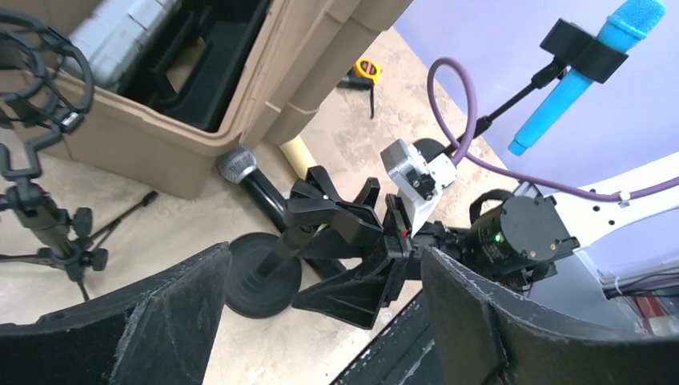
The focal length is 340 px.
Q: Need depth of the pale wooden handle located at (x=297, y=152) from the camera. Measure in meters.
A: around 0.518 m
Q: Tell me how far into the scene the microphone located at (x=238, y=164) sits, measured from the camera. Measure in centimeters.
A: around 45.1 cm
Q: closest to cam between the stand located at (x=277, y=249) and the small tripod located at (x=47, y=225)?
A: the small tripod
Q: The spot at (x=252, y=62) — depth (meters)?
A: around 0.372 m
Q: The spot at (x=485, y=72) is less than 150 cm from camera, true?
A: yes
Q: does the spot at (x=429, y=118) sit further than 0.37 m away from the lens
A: yes
